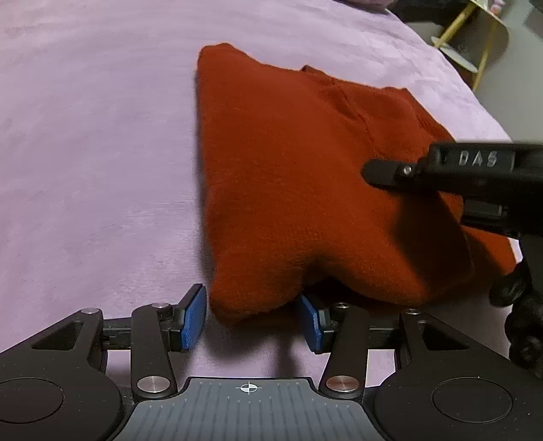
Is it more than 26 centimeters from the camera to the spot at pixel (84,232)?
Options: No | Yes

No

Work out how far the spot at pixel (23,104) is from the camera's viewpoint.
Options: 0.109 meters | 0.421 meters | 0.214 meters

0.214 meters

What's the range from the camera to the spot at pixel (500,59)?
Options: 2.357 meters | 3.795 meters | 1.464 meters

1.464 meters

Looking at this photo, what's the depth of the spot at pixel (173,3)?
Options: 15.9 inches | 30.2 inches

15.9 inches

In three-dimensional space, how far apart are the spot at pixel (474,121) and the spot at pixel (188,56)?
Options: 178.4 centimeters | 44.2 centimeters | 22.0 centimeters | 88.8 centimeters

44.2 centimeters

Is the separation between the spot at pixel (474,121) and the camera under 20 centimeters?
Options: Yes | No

No

